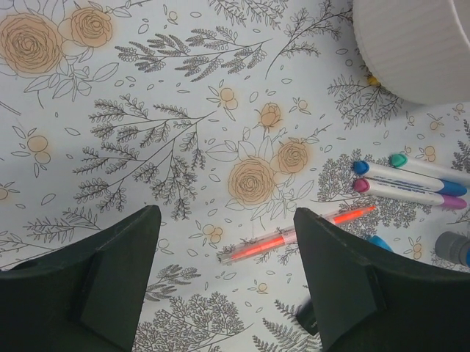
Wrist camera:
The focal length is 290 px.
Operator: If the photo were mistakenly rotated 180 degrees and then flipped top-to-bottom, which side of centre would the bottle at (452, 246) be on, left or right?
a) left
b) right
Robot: a)
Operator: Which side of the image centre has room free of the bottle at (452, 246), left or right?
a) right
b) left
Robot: b)
